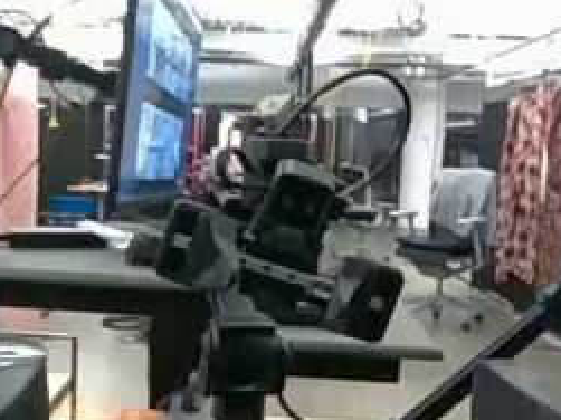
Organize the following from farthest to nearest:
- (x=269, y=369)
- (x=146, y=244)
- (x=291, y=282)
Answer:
(x=146, y=244) → (x=269, y=369) → (x=291, y=282)

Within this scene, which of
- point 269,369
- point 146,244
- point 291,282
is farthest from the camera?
point 146,244

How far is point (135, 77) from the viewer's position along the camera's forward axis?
3.610 ft

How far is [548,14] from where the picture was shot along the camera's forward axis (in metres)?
5.668

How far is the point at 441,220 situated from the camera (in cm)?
587.8

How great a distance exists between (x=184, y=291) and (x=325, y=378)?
250 millimetres

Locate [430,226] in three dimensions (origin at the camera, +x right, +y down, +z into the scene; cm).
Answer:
(116.2, 14.4, 591.5)

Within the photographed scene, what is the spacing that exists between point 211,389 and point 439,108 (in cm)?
538.9

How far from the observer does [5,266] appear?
3.497 ft

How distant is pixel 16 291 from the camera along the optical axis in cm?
105.1

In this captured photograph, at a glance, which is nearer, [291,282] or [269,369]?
[291,282]

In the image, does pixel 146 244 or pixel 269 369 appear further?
pixel 146 244

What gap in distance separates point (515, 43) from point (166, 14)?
16.186 ft

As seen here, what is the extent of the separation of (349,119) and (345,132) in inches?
3.94

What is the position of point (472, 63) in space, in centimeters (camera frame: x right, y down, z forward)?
(143.9, -110.4, 581.2)

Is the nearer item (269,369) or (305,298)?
(305,298)

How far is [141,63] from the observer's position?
3.739ft

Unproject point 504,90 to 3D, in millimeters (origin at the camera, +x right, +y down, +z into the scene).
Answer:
(1719, -921, 5966)

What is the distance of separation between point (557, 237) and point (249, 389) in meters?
4.686

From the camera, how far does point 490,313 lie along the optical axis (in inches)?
205.28

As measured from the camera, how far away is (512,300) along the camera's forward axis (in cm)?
544.0

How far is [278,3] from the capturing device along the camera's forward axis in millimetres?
5423

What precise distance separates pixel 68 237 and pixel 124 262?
7.50 inches
